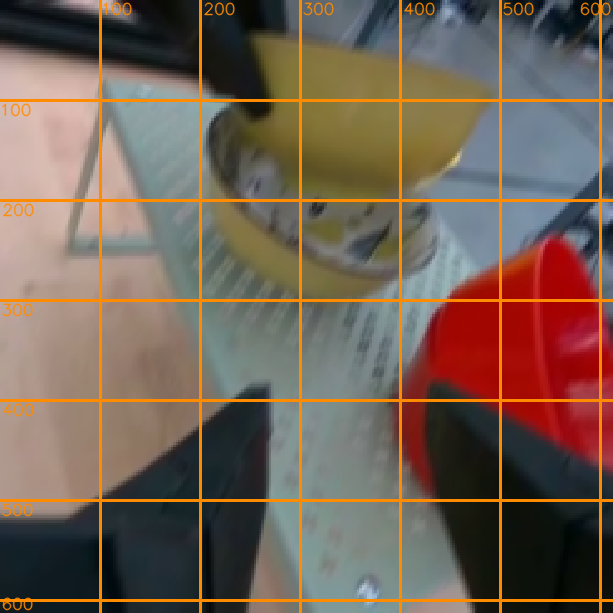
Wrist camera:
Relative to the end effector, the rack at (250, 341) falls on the left.
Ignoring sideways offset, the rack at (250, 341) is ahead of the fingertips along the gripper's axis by thirteen centimetres.
